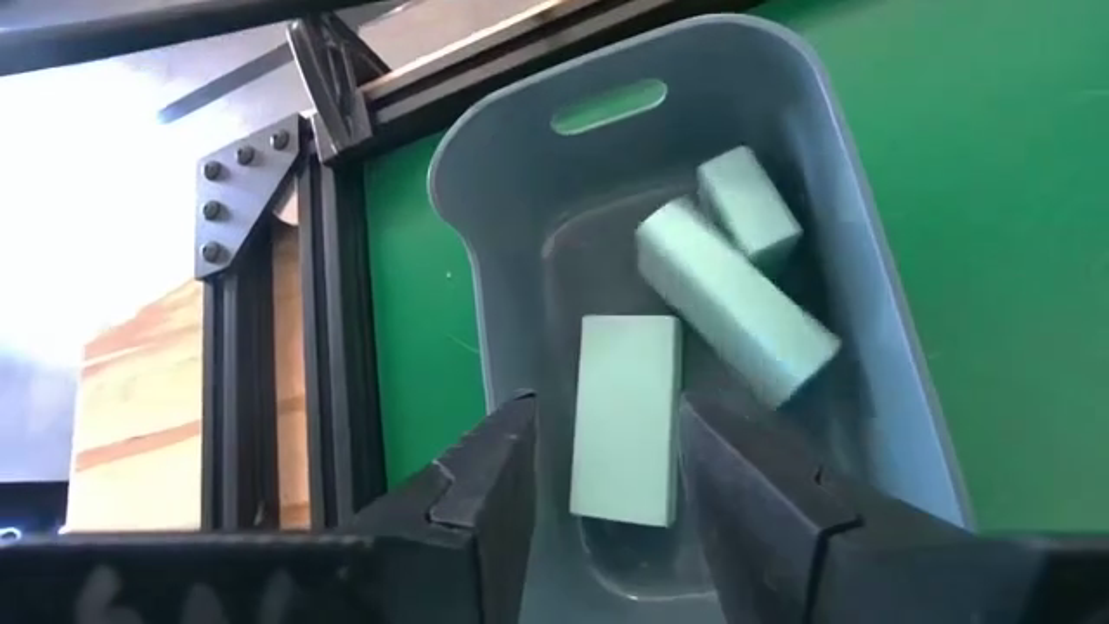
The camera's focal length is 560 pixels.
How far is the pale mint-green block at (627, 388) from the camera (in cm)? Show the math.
True span ≈ 5.7 cm
Opposite edges: (620, 521), (631, 316)
Span in the image = sqrt((631 - 620)^2 + (521 - 316)^2) = 205 px
Depth = focal length * true span / span in the image = 560 * 5.7 / 205 = 15.6 cm
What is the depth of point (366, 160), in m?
0.237
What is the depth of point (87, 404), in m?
0.278
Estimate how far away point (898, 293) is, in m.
0.107
